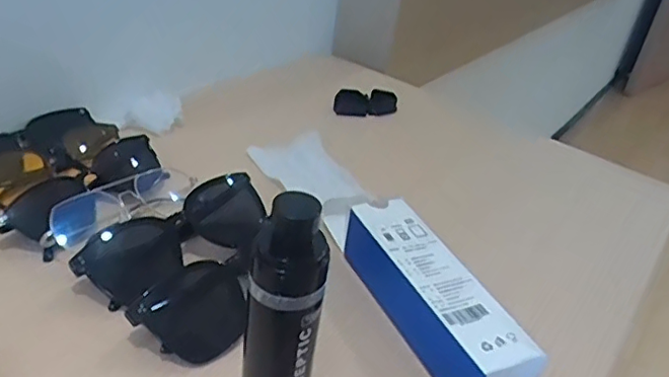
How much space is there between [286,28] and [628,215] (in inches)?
21.70

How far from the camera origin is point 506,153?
91.7 cm

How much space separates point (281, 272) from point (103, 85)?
74.4 cm

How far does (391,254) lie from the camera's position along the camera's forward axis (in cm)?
39.2

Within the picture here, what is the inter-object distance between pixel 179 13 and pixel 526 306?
0.997 m

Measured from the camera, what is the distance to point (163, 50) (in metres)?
0.874

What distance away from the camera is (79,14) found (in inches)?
33.44

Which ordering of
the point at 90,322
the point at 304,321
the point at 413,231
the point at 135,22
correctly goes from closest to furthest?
the point at 304,321 < the point at 90,322 < the point at 413,231 < the point at 135,22

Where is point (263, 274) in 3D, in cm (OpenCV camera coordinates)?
(-3.2, 3.8, 26.6)

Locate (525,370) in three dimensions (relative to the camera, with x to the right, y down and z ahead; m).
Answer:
(0.107, 0.102, 0.332)

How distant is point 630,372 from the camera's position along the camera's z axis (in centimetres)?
158.0

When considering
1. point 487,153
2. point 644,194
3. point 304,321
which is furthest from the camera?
point 487,153

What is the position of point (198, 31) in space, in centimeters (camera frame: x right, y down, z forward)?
(-19.4, -22.3, 84.6)

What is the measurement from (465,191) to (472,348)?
0.776 meters

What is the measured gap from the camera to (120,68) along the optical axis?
2.925ft

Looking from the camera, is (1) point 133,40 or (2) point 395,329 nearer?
(2) point 395,329

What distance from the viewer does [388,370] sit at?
370mm

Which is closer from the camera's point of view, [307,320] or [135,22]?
[307,320]

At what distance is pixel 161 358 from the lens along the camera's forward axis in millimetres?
354

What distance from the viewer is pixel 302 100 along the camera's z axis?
668mm

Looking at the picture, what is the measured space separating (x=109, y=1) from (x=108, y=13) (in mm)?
19

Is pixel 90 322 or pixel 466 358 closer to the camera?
pixel 466 358

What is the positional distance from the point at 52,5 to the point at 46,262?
1.865 feet
